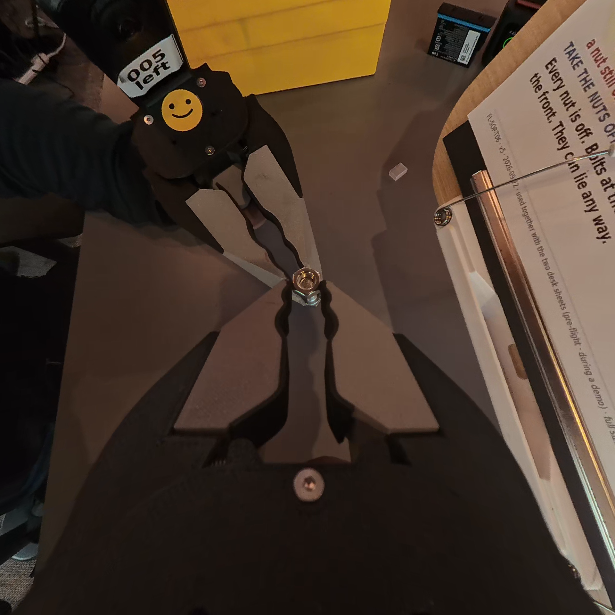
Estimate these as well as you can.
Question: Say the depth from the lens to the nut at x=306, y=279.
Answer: 15.3 centimetres

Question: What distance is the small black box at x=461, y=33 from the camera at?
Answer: 26.8 centimetres

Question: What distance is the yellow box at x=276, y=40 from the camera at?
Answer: 25.7 centimetres

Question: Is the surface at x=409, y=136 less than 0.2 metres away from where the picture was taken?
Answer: Nope

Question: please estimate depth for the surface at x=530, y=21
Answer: 13.3 centimetres

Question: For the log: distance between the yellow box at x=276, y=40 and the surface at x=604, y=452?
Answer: 39.8 centimetres

